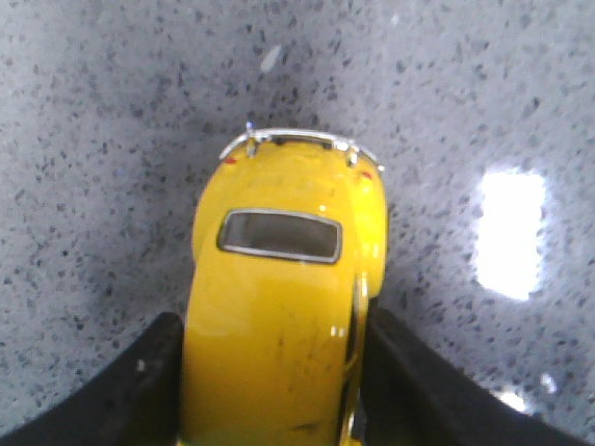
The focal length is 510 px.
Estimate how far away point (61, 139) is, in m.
0.14
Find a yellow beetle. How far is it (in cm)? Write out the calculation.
Location: (291, 220)
Endpoints: (189, 309), (364, 325)
Apparent size = √((364 - 189)² + (325 - 309)²) = 176 px
Real size ≈ 3.4 cm
Depth = focal length · real size / apparent size = 510 · 3.4 / 176 = 9.9 cm
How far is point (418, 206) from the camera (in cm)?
12.5
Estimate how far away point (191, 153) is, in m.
0.13
